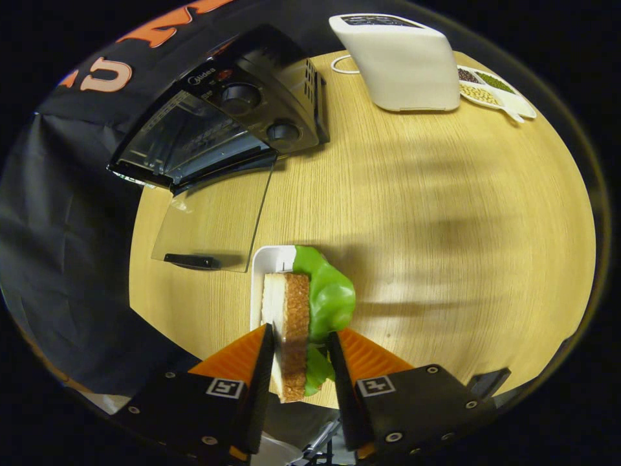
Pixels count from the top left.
Is the distance from the camera to the spot at (152, 165) smaller than the distance from the camera to the table at (427, 226)? Answer yes or no.
no
How much distance separates the camera from the toaster oven at (239, 110) (m)?
Looking through the camera, the toaster oven at (239, 110) is about 0.16 m away.
Of the sandwich at (293, 323) and the spot at (408, 223), which one is farther from the camera?
Comparing the sandwich at (293, 323) and the spot at (408, 223), the more distant object is the spot at (408, 223).
